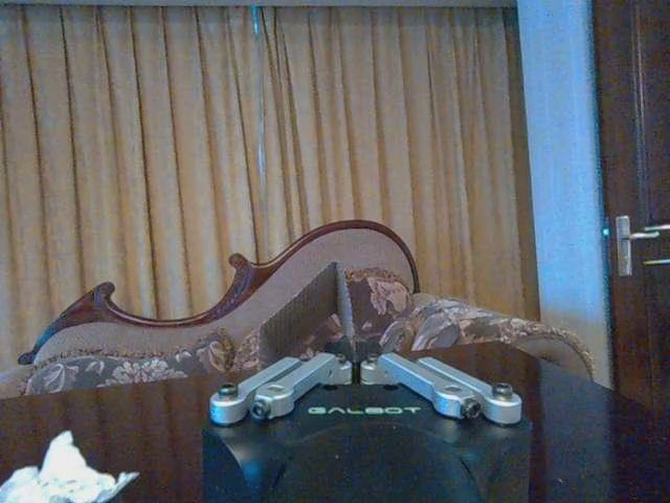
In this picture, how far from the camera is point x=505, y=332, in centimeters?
Around 108.5 cm.

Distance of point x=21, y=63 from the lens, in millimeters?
Around 2115 mm.

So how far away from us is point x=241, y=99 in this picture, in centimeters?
Around 228.9 cm.

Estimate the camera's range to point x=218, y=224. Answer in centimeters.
Around 228.6 cm.

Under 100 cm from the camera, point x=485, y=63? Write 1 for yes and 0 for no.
0

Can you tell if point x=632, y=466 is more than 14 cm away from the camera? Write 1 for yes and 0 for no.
1

